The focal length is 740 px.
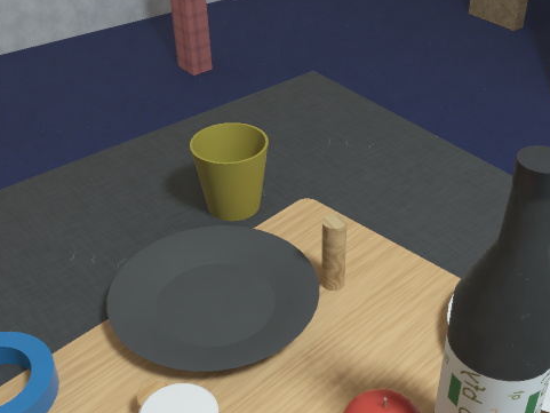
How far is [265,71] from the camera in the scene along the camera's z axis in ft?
8.792

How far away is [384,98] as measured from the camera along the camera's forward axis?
8.172ft

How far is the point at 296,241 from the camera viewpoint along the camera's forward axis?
2.787 feet

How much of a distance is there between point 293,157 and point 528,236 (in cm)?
57.6

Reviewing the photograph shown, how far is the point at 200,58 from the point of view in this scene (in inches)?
104.11

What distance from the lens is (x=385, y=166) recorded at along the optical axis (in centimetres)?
97.2

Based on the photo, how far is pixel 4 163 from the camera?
87.92 inches

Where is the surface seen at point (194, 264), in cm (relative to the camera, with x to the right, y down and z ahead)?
(-8.8, 6.4, 81.4)

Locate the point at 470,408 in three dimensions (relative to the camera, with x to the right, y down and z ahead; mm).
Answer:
(138, 143, 515)

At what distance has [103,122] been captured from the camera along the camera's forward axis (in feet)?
7.910

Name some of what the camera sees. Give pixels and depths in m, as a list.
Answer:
- plate (213, 298): 0.772 m
- cup (231, 180): 0.840 m

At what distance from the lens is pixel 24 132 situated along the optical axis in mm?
2377
